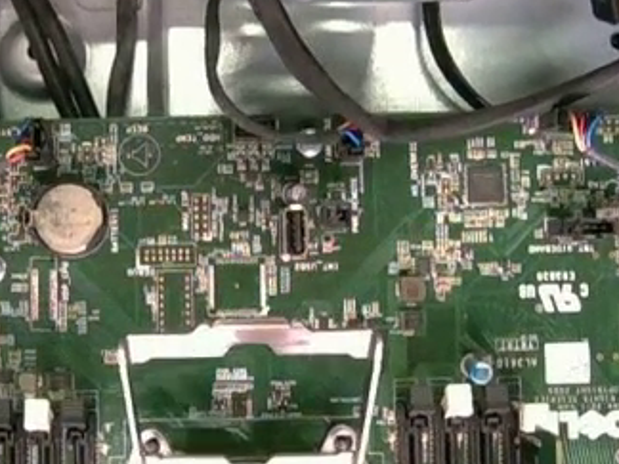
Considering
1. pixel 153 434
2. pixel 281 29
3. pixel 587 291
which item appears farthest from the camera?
pixel 587 291

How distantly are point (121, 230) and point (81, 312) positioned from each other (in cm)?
2.7

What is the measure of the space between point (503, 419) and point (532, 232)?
0.181 ft

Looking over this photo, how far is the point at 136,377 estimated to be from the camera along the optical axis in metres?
0.216

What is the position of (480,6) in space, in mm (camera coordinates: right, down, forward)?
(54, -72, 247)

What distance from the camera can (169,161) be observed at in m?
0.221

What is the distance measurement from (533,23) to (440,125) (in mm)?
56

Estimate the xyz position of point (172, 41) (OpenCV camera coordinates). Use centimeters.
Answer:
(-4.4, -6.1, 23.7)

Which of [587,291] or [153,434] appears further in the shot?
[587,291]

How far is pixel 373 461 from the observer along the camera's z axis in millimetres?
223

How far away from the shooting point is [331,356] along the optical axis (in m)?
0.224

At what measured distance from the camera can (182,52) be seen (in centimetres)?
23.7

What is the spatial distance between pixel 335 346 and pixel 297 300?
0.057ft

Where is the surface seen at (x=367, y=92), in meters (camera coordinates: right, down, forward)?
(0.018, -0.044, 0.243)

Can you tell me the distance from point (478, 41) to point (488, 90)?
16mm

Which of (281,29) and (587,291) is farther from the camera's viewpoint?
(587,291)

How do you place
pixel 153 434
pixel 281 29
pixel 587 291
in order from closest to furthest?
pixel 281 29
pixel 153 434
pixel 587 291

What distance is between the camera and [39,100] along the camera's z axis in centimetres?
23.4

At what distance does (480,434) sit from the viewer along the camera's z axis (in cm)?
22.2

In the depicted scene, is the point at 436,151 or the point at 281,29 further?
the point at 436,151

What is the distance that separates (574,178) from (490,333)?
0.052m

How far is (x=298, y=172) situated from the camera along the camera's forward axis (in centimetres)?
22.5

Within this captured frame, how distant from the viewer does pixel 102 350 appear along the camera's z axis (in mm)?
217
